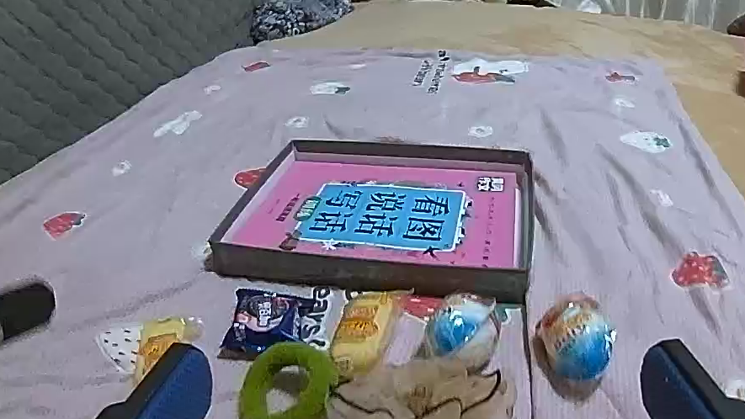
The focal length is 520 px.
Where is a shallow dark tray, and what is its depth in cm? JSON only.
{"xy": [372, 273], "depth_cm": 44.8}
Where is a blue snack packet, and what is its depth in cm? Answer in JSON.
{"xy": [267, 320], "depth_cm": 38.4}
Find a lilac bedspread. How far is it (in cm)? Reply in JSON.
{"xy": [603, 198], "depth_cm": 57.2}
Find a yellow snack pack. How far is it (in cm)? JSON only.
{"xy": [364, 332], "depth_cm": 36.1}
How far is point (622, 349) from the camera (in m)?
0.36
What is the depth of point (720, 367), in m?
0.33
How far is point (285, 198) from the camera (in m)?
0.58
